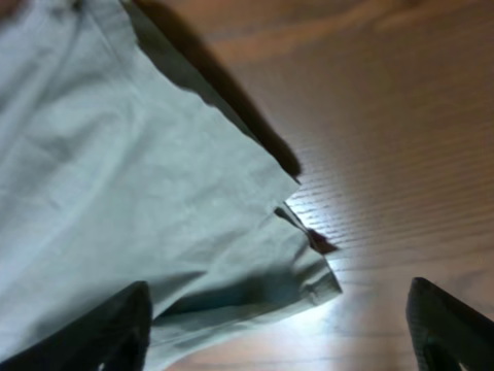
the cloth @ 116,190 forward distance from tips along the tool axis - 142 mm
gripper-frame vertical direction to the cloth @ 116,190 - down
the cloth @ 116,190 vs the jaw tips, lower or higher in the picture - higher
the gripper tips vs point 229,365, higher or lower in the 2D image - higher
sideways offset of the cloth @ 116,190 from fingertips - 115 mm to the left
